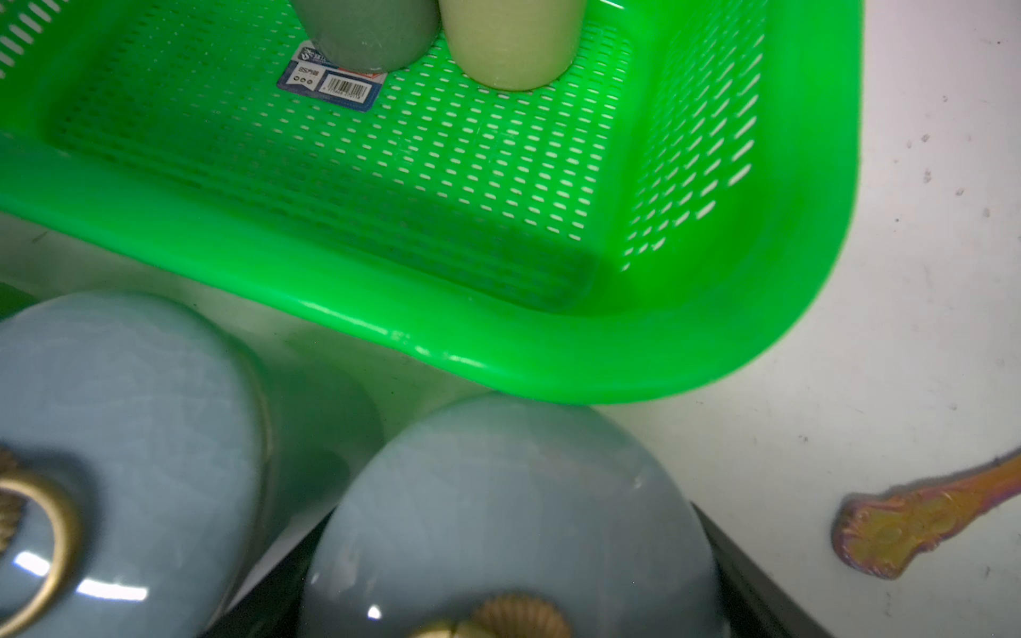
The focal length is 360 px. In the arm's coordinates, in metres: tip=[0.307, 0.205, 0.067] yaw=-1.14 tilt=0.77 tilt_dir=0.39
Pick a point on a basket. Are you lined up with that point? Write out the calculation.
Basket: at (586, 237)
Where the gripper would land if lowered vertically: (513, 520)
Offset right in the picture ≈ 0.038 m
Offset up in the picture ≈ 0.109 m
Picture right, in the arm's axes = (cos(yaw), sin(yaw)) = (cos(-1.14), sin(-1.14)) = (0.418, -0.909)
Picture up, in the arm's axes = (-sin(yaw), cos(yaw)) = (0.909, 0.418)
Move = offset right × picture right + offset up × picture up = 0.038 × (0.418, -0.909) + 0.109 × (0.909, 0.418) = (0.115, 0.011) m
New position = tip + move = (0.307, 0.205) + (0.115, 0.011) = (0.422, 0.216) m
Length of the move = √(0.115² + 0.011²) = 0.116 m
Lined up (within 0.02 m)? 0.116 ≥ 0.02, so no
